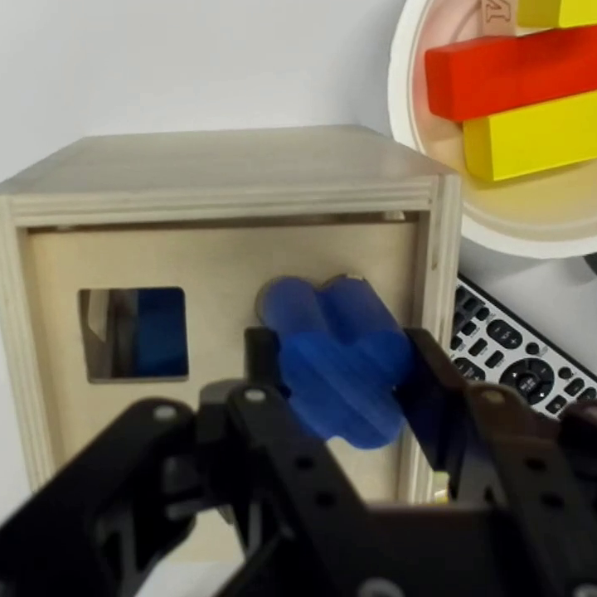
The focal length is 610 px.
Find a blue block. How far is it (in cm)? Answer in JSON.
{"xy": [343, 399], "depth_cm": 15.7}
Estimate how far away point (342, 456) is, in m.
0.213
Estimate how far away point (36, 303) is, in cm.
19.0
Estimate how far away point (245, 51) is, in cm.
29.0
